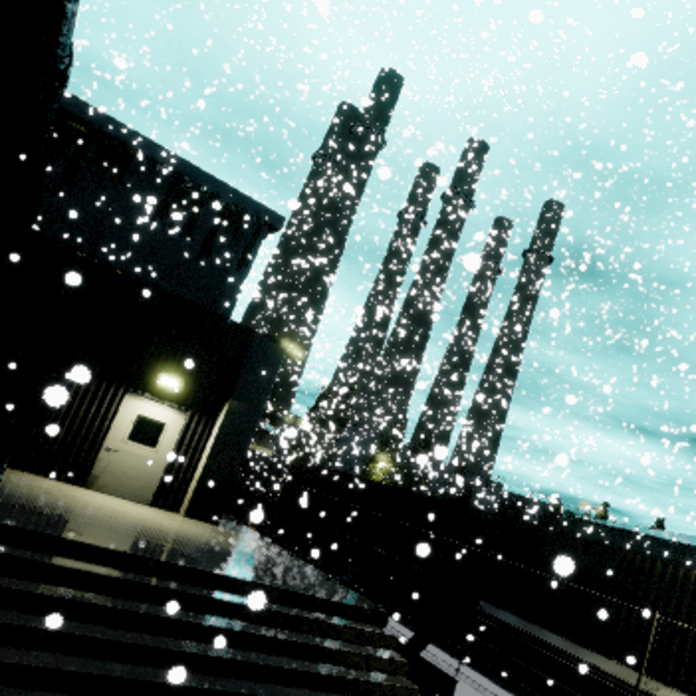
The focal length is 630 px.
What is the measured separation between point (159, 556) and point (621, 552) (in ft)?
33.0

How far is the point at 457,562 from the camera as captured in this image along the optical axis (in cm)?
1857

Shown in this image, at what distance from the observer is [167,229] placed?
32.9m

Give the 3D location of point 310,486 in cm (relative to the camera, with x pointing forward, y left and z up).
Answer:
(2945, 158, -655)

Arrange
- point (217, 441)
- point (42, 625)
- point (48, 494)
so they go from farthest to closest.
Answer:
point (217, 441)
point (48, 494)
point (42, 625)

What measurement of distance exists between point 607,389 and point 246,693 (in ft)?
22.0

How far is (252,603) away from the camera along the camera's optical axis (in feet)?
17.3

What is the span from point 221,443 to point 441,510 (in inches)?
304

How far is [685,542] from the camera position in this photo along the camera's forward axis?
45.1 m

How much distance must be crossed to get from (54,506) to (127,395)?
4.72 meters

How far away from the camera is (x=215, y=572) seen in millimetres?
10199

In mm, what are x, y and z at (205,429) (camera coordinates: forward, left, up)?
(16802, 3528, -2173)

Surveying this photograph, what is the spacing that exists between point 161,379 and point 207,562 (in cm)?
641

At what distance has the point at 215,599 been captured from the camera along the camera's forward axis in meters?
9.62

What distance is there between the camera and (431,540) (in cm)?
2125

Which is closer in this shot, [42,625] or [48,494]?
[42,625]

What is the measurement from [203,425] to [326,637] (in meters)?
7.72

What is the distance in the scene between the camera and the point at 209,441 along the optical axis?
1678 cm

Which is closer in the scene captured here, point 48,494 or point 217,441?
point 48,494

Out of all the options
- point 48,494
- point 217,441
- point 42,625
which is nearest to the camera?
point 42,625

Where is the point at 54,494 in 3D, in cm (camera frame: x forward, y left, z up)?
(1309, 558, -293)

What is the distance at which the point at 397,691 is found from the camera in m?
9.76
